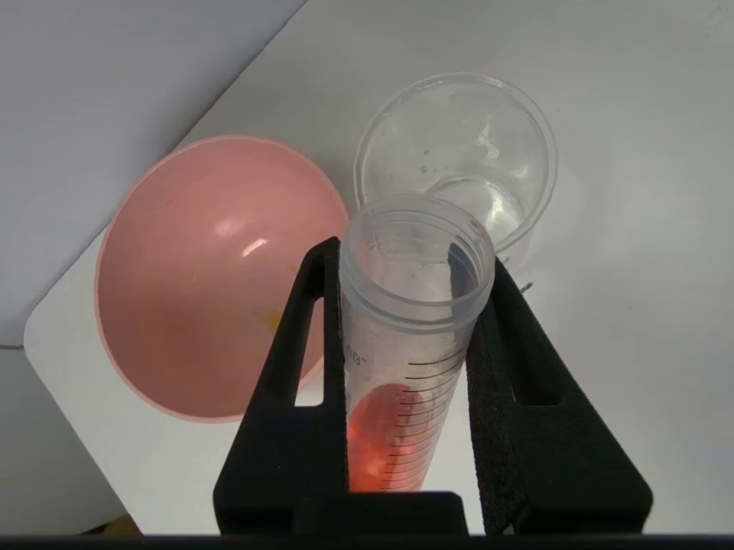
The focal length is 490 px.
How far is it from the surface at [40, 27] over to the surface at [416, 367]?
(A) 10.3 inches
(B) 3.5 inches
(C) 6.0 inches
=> A
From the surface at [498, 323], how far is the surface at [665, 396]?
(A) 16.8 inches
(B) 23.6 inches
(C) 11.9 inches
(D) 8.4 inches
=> D
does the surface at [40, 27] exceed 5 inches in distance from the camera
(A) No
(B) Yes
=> B
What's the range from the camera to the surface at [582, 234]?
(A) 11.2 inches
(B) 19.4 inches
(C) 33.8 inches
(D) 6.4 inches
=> A
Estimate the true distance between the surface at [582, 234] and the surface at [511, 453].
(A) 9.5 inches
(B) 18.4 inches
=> A
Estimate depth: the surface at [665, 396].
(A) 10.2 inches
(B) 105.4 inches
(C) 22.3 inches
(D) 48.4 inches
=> A
